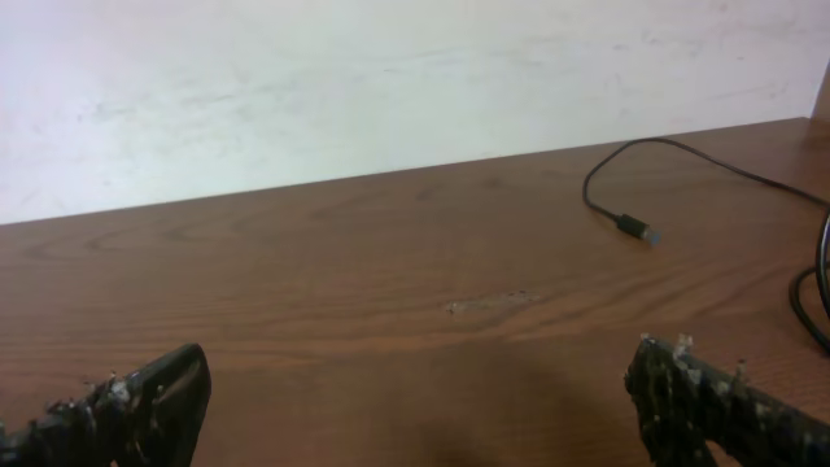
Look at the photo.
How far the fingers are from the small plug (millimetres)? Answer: 387 millimetres
